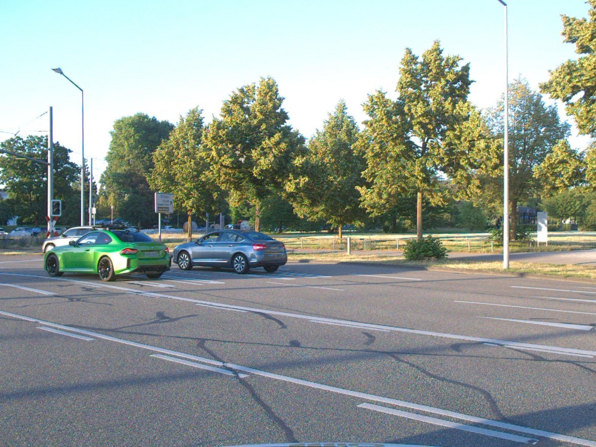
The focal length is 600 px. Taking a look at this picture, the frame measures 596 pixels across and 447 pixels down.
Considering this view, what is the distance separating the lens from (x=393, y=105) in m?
27.1

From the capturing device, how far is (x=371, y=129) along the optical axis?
86.1 ft

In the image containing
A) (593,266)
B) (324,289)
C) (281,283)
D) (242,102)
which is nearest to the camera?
(324,289)

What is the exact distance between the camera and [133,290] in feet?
48.0

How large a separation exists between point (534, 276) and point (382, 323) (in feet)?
40.7

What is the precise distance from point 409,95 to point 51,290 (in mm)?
18955

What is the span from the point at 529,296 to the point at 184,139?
34.1 metres

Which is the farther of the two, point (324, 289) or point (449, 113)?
point (449, 113)

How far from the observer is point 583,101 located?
833 inches

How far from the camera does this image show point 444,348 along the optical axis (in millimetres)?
7811

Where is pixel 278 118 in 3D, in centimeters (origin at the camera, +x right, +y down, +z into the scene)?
(-110, -561, 3382)

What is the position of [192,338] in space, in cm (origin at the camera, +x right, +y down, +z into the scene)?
(-145, 150, 827)

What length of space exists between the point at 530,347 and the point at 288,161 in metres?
26.7

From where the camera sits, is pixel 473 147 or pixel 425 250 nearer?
pixel 473 147

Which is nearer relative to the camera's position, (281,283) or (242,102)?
(281,283)

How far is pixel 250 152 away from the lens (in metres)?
32.6

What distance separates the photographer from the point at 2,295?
44.1ft

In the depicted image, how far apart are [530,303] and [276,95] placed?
75.8ft

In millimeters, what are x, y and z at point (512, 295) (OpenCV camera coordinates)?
(5125, 1638, 14309)

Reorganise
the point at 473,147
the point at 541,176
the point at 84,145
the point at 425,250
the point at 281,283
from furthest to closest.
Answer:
the point at 84,145 → the point at 425,250 → the point at 473,147 → the point at 541,176 → the point at 281,283

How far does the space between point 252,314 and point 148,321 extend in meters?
1.89

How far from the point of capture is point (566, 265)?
933 inches

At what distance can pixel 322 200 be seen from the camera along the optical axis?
34.4 metres
